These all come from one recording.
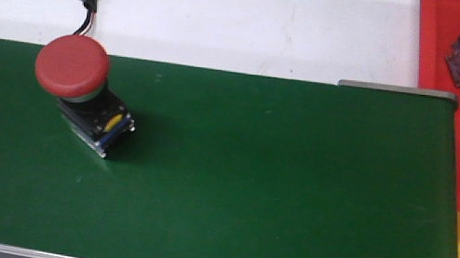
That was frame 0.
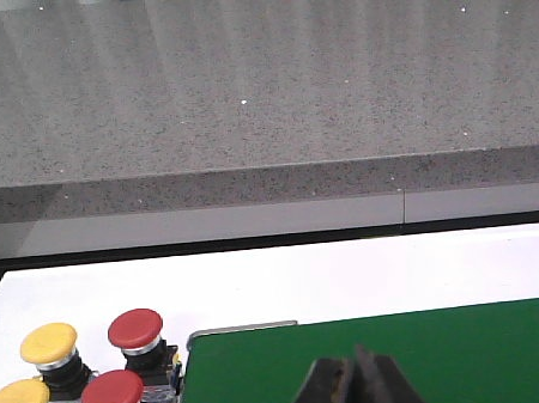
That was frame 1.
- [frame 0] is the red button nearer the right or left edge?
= left
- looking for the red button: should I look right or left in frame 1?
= left
